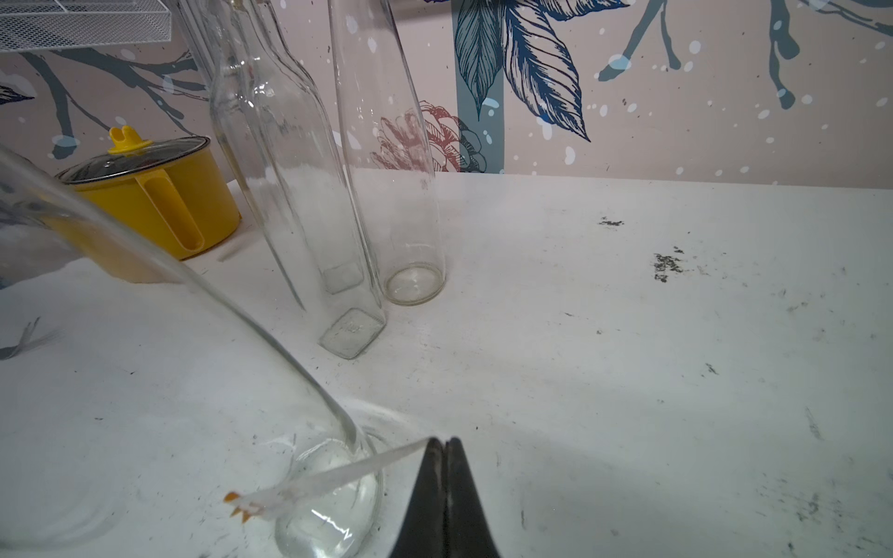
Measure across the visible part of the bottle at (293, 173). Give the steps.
Physical size: about 6.2 cm
Edge pixels: (244, 193), (338, 157)
Size in the image = sqrt((338 - 244)^2 + (193 - 157)^2) = 101 px
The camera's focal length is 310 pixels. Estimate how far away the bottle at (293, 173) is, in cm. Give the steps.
Depth = focal length * physical size / size in the image = 310 * 6.2 / 101 = 19.0 cm
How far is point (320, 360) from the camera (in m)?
0.280
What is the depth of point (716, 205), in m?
0.406
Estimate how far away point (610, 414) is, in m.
0.216
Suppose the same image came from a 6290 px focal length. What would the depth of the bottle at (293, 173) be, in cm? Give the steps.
Depth = focal length * physical size / size in the image = 6290 * 6.2 / 101 = 386.1 cm
